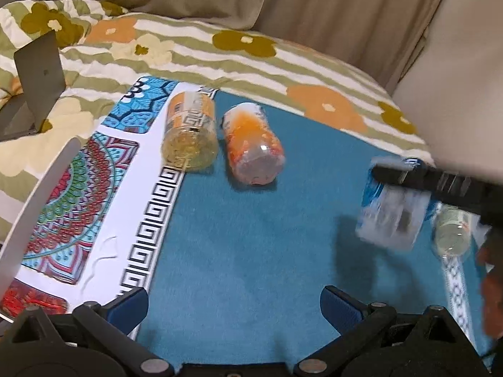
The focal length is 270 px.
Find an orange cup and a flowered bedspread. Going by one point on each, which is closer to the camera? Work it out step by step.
Orange cup: at (253, 144), depth ≈ 26.2 cm
Flowered bedspread: at (275, 69), depth ≈ 85.6 cm
Comparison: 26.2 < 85.6
Closer to the camera: orange cup
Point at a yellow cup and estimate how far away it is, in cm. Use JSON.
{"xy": [191, 130], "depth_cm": 25.0}
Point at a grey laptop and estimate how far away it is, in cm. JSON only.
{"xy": [29, 90], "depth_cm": 41.6}
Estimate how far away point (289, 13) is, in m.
1.044
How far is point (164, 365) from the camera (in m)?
0.061
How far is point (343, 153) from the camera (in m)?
0.385
